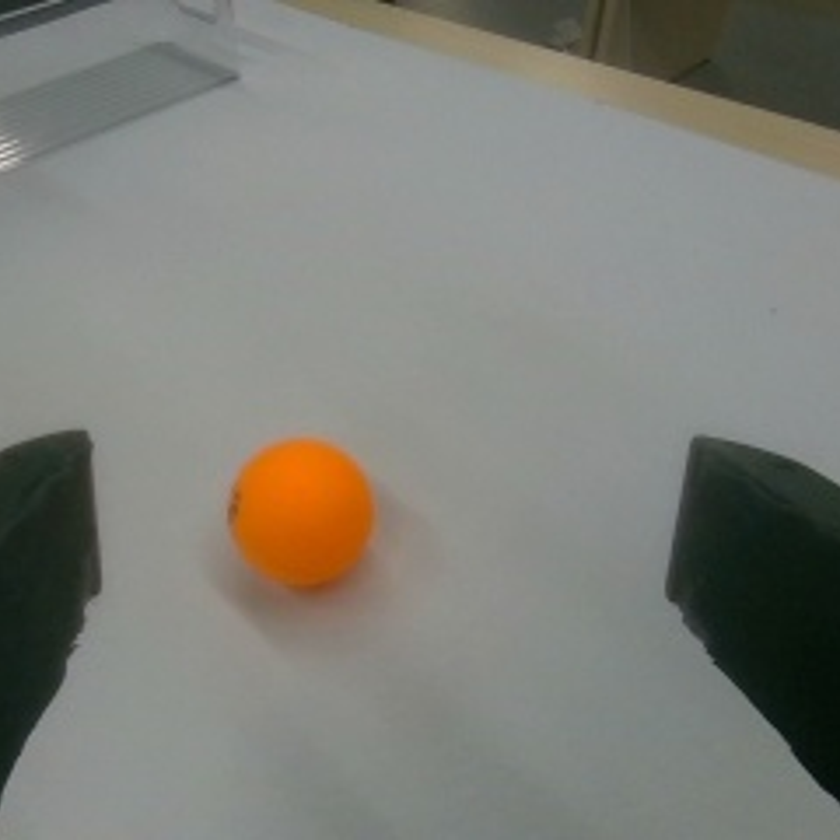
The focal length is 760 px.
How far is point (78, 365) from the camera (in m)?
0.299
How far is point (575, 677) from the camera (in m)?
0.199
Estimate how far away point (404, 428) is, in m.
0.265
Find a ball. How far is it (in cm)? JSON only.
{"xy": [302, 512], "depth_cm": 19.9}
